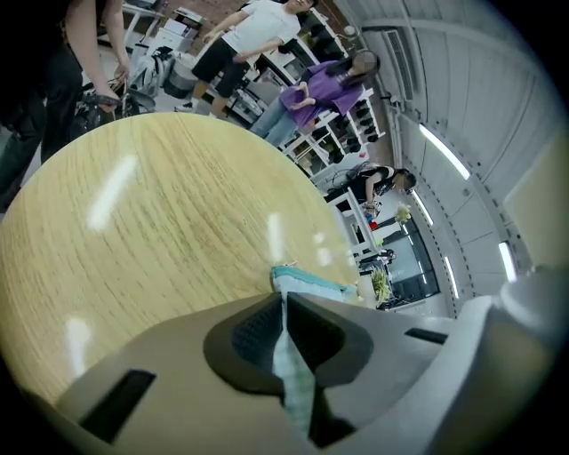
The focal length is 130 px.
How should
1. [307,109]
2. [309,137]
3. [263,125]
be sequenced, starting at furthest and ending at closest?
1. [309,137]
2. [263,125]
3. [307,109]

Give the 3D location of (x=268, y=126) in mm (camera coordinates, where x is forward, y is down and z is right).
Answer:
(1009, -885, -123)

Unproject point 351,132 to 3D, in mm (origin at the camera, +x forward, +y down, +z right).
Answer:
(2251, -1956, 1406)

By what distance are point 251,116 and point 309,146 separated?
122.0 centimetres

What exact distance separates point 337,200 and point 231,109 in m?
1.94

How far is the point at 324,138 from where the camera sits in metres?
2.13

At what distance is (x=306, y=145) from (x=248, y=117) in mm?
1278

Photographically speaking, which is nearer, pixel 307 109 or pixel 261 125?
pixel 307 109

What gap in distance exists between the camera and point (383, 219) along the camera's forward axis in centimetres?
461.8

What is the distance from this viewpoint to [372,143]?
2.89 meters

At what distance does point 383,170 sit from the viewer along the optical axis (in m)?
1.24

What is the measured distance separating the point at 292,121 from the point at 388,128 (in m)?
3.52

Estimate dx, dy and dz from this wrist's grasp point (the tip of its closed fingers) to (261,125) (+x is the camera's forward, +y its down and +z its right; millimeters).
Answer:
(900, -953, -194)

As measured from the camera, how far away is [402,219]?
0.88 m

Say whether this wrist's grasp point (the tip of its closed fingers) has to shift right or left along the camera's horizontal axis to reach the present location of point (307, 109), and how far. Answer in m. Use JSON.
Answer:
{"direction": "right", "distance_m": 0.175}

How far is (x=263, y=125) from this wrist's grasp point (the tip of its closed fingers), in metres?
1.32

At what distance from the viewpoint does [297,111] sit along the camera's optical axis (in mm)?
842

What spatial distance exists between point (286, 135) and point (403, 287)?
5966mm

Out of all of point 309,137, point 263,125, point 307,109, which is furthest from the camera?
point 309,137

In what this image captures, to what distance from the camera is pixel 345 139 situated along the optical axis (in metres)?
2.38

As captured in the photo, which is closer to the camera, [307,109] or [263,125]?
[307,109]

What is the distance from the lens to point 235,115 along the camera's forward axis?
5.348 feet

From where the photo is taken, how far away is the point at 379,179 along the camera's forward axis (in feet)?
4.17

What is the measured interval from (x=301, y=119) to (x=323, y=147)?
71.96 inches

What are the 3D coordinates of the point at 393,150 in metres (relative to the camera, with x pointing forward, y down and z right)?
(2.999, -2.295, 3.265)
